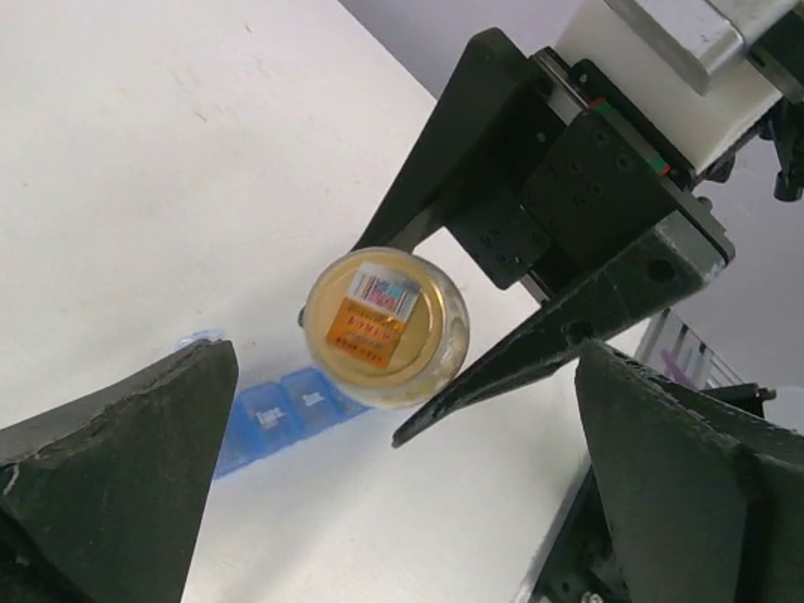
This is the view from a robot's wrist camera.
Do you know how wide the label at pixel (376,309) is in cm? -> Approx. 1.9 centimetres.
